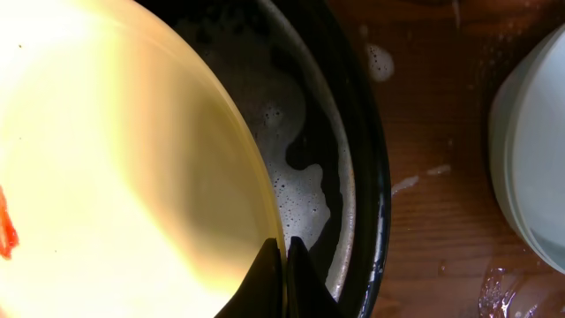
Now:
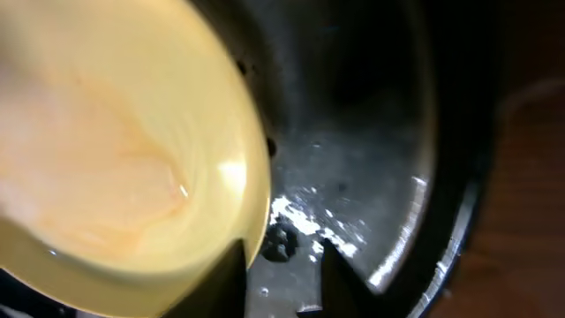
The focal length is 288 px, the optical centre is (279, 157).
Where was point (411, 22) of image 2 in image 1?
[338, 139]
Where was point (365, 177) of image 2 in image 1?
[308, 243]
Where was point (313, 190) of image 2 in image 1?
hidden
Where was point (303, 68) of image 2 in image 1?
[268, 162]
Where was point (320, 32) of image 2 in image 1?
[281, 139]
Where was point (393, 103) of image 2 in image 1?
[327, 189]
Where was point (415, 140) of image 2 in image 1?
[341, 214]
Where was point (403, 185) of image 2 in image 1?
[334, 247]
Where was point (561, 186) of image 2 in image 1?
[425, 245]
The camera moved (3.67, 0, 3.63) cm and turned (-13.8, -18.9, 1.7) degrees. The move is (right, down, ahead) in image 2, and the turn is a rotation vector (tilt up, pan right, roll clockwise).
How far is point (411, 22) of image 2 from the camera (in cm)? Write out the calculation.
Same point in image 1: (338, 139)
Lens distortion: small
Corrected for the turn = (338, 139) rotated by (13.8, 18.9, -1.7) degrees = (453, 55)
Shift in x = 453 - 411 = 42 px
Pixels from centre = 453 - 279 = 174 px
Depth = (focal length * move right - pixels from centre * move ahead) / shift = (288 * 3.67 - 174 * 3.63) / 42 = (1056.96 - 631.62) / 42 = 425.34 / 42 = 10.1 cm
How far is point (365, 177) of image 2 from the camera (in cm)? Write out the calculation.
Same point in image 1: (308, 243)
Lens distortion: small
Corrected for the turn = (308, 243) rotated by (13.8, 18.9, -1.7) degrees = (410, 173)
Shift in x = 410 - 365 = 45 px
Pixels from centre = 410 - 279 = 131 px
Depth = (focal length * move right - pixels from centre * move ahead) / shift = (288 * 3.67 - 131 * 3.63) / 45 = (1056.96 - 475.53) / 45 = 581.43 / 45 = 12.9 cm
